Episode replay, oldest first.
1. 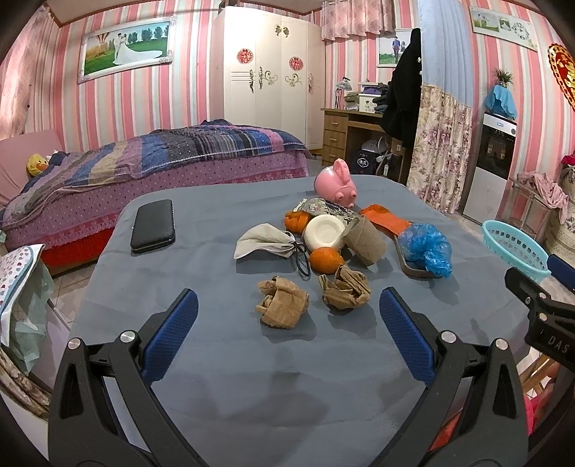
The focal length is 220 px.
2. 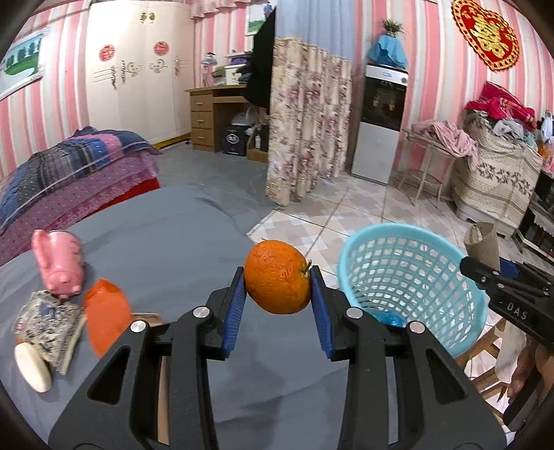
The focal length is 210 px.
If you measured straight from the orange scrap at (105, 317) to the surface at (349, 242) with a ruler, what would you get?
around 33 centimeters
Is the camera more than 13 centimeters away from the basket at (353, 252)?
yes
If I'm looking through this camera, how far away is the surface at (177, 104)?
around 236 centimeters
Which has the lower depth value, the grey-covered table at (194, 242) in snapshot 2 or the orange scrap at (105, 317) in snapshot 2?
the orange scrap
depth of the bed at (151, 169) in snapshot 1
around 93 centimeters
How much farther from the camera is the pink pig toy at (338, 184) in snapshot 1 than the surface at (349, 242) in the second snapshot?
12 centimeters
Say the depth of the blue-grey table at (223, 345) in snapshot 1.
around 19 centimeters
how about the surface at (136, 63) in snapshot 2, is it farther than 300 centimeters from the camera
no
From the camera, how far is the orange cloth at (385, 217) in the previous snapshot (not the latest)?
around 40 centimeters
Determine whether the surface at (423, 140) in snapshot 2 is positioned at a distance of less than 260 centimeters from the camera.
yes
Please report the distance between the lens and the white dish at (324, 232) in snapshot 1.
around 31 centimeters
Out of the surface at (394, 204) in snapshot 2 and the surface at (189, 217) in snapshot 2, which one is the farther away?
the surface at (394, 204) in snapshot 2
